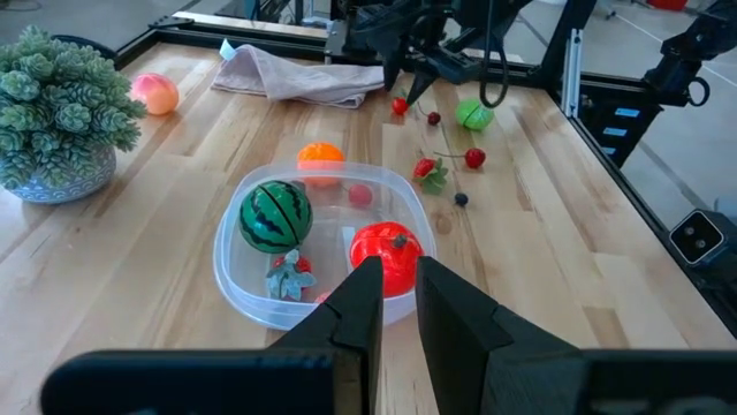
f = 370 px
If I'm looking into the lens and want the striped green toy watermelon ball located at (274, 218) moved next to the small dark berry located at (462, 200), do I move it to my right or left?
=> left
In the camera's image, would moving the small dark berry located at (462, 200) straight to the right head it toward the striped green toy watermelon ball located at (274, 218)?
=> no
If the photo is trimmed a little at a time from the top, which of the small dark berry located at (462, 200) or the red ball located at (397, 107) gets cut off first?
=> the red ball
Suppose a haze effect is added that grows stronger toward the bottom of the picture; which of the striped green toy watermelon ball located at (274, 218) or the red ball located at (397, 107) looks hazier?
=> the striped green toy watermelon ball
